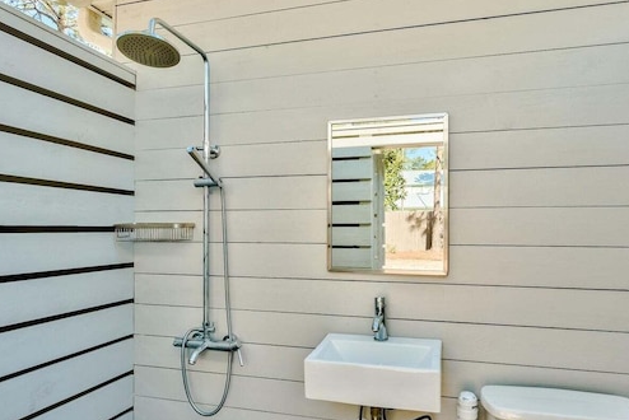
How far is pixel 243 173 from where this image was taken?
174 cm

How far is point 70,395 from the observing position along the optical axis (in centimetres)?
154

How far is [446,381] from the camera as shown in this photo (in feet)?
4.85

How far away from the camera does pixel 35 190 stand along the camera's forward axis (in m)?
1.44

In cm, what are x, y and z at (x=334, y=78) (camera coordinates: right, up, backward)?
(8, 52, -165)

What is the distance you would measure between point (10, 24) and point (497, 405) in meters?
1.98

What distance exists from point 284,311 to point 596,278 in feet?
3.70

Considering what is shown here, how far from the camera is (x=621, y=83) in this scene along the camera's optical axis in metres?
1.38

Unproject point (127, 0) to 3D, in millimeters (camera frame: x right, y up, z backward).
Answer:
(-851, 954, -1944)

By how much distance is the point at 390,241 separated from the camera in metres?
1.57

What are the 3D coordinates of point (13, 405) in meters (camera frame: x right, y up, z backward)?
(-0.98, -0.64, -1.34)

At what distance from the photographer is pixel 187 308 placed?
70.3 inches

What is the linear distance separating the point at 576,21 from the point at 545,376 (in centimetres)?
123

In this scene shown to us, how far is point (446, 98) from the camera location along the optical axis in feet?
5.02

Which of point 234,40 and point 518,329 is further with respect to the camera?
point 234,40

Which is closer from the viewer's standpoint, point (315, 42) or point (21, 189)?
point (21, 189)

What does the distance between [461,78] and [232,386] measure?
4.99 ft

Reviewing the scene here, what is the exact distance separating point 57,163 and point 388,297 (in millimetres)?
1319

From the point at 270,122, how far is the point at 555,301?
126cm

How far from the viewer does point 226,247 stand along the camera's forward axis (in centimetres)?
172

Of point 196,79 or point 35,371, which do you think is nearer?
point 35,371
